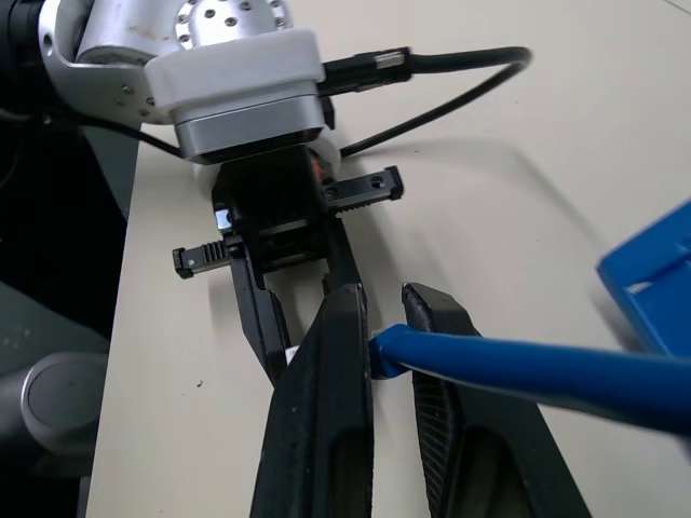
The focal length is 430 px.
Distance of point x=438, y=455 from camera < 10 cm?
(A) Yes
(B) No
A
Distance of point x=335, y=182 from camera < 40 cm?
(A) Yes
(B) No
A
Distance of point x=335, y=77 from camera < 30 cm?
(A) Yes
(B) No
A
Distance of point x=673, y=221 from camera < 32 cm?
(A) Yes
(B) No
A
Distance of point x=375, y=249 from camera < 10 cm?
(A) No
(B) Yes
A
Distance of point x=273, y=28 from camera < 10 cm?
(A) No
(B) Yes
A
